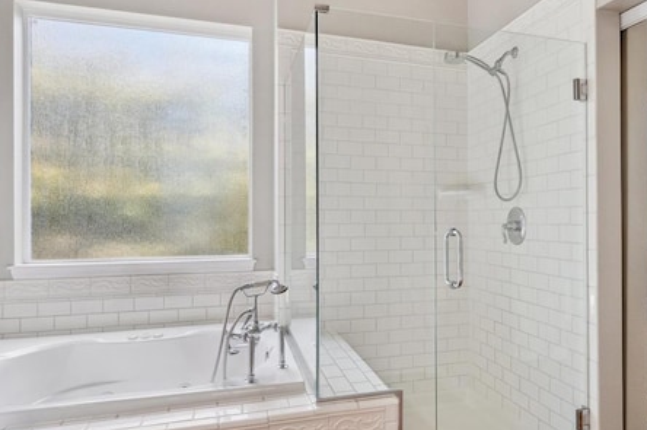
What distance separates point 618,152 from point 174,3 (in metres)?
2.68

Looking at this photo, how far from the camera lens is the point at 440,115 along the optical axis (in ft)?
7.49

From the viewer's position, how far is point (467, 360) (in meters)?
2.35

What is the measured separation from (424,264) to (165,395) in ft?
3.99

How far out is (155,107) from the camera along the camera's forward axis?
3.10 m

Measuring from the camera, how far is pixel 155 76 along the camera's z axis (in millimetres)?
3103

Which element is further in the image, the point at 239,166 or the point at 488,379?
the point at 239,166

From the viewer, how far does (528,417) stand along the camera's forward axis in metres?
2.27

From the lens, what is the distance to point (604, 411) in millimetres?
1961

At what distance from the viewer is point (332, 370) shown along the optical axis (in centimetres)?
198

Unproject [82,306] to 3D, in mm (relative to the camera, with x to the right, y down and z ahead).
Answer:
(-1389, 534, 2940)

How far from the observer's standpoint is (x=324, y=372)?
6.43 feet

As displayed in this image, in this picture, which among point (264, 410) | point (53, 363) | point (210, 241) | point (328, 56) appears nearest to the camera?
point (264, 410)

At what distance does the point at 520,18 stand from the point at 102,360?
2.93m

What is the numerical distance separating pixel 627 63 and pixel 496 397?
5.63 feet

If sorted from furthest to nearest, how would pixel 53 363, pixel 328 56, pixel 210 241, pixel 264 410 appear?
pixel 210 241 > pixel 53 363 > pixel 328 56 > pixel 264 410

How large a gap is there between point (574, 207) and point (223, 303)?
83.5 inches

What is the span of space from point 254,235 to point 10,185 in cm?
137

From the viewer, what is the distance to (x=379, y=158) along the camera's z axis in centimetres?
219

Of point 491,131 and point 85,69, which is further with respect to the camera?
point 85,69

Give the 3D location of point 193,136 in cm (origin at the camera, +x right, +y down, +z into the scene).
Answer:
(-82, -50, 313)

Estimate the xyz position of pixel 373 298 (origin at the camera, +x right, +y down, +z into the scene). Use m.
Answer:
(0.24, 0.39, 2.23)

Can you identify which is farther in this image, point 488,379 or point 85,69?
point 85,69
